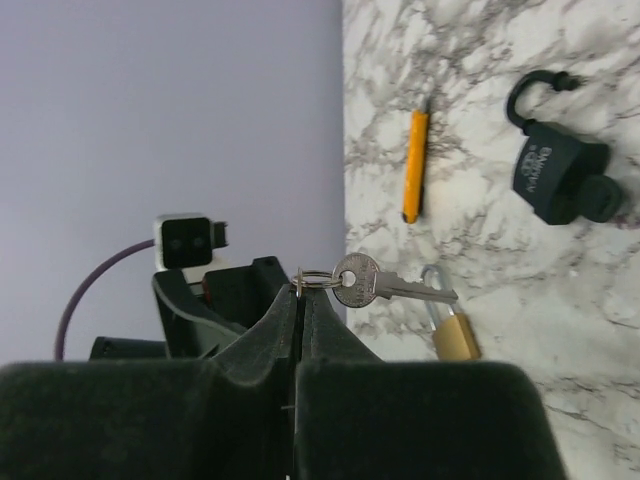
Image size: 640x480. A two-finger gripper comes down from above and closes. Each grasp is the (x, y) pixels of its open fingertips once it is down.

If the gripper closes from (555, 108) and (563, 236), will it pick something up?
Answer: Yes

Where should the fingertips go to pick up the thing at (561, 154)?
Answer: [[536, 219], [589, 112]]

